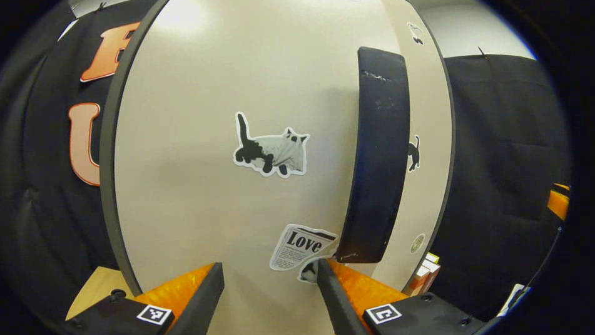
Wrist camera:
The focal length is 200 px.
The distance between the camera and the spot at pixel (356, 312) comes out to 3.0 inches.
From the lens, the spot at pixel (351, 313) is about 2.9 inches away.
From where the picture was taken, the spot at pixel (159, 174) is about 4.4 inches away.
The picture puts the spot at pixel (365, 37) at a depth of 5.4 inches.
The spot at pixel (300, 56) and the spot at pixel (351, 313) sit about 7.4 inches from each other.
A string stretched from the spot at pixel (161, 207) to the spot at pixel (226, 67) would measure 4.8 inches.
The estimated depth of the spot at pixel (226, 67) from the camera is 4.6 inches.
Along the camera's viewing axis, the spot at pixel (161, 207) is 4.5 inches out.
